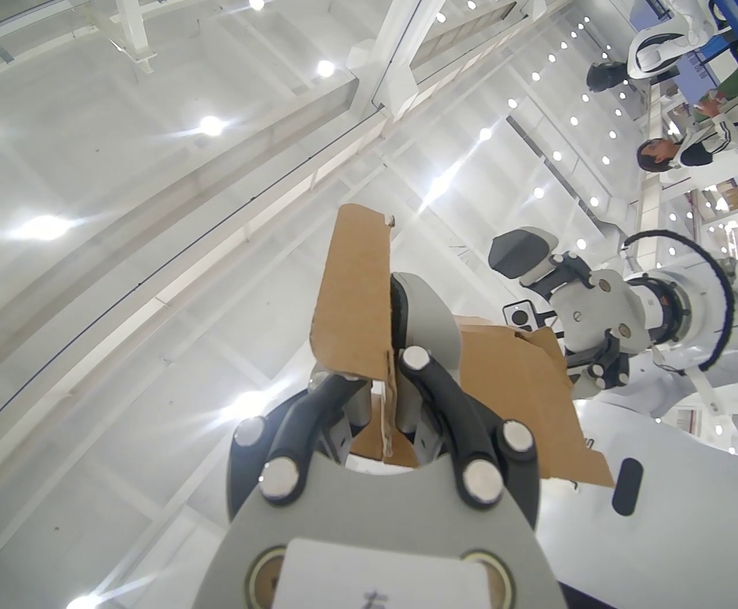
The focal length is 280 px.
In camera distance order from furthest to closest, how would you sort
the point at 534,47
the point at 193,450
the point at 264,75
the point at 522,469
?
the point at 534,47 > the point at 264,75 > the point at 193,450 > the point at 522,469

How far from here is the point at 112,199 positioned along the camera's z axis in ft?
9.76

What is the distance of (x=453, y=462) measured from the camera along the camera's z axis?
6.3 centimetres

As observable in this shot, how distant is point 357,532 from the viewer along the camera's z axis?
0.05 metres

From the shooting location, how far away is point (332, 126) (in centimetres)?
462.3

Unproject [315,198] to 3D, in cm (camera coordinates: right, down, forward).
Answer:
(-100.6, -140.3, 428.3)

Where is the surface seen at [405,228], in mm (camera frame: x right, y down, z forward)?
(424, -968, 4486)

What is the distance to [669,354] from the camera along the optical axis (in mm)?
237

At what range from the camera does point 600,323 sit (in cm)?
21.7

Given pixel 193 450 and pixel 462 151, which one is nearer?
pixel 193 450

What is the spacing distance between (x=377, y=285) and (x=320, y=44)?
578.6cm

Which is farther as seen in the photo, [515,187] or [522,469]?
[515,187]

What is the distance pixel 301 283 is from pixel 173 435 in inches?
99.07

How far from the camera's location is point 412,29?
12.332 ft

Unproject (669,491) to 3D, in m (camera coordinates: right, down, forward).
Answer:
(0.325, 0.231, 0.283)

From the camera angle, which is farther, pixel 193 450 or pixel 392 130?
pixel 392 130

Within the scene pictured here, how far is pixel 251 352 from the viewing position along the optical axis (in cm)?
367.0

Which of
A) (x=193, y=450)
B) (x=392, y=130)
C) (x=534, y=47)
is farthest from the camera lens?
(x=534, y=47)

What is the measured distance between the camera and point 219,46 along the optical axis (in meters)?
3.71

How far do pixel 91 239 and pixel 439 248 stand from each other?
15.000 feet

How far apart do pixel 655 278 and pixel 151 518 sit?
4.86 meters

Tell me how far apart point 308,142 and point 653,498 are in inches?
198.31
